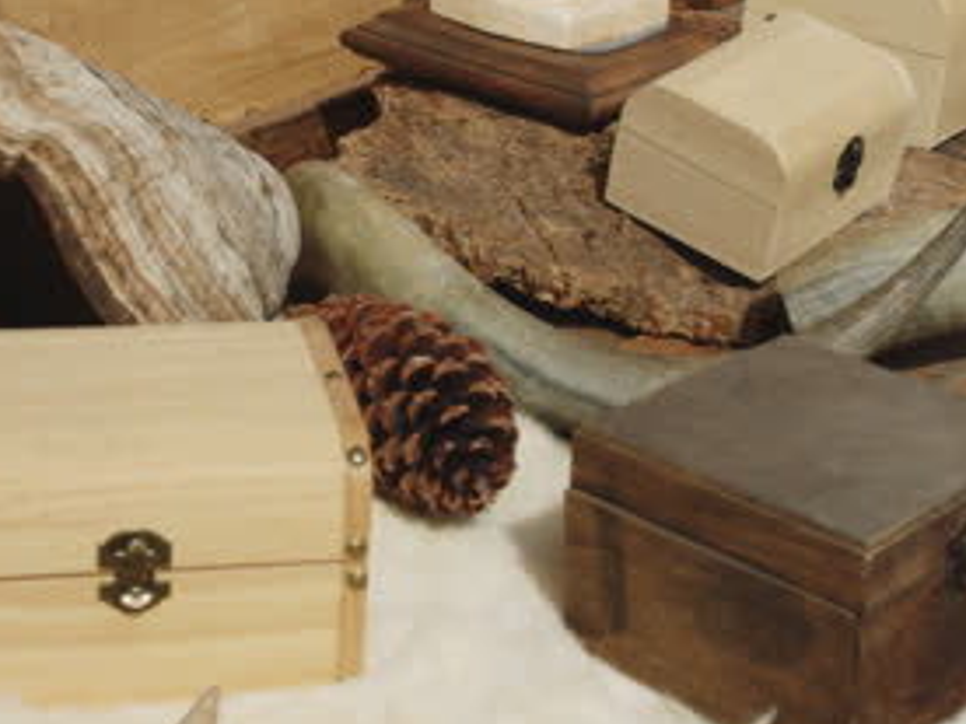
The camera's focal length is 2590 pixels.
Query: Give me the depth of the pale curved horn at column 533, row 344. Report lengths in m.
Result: 0.98
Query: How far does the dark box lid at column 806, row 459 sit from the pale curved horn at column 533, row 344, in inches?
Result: 7
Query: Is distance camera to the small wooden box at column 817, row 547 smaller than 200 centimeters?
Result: Yes.
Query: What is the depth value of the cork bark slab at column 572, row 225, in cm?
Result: 110
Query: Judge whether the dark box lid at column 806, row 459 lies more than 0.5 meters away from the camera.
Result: Yes.
